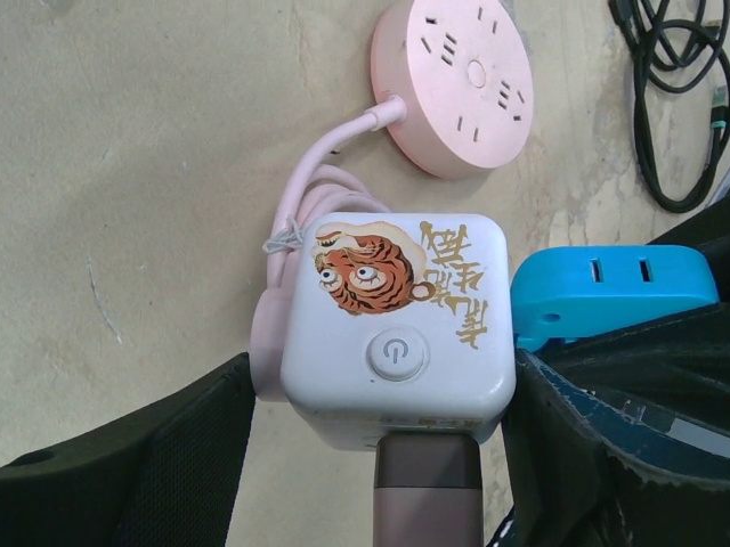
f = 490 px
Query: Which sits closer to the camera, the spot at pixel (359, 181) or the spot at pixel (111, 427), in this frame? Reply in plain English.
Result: When the spot at pixel (359, 181) and the spot at pixel (111, 427) are compared by distance to the camera, the closer is the spot at pixel (111, 427).
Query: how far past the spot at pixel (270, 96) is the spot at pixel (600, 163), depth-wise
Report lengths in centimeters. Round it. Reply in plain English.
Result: The difference in camera distance, the spot at pixel (600, 163) minus the spot at pixel (270, 96), is 13 cm.
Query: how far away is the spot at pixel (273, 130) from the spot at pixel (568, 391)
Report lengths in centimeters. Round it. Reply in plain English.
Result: The real-world distance between the spot at pixel (568, 391) and the spot at pixel (273, 130) is approximately 18 cm.
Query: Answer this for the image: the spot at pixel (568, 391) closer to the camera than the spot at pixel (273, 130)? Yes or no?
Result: yes
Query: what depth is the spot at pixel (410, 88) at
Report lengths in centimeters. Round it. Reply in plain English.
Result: The distance from the camera to the spot at pixel (410, 88) is 24 cm.
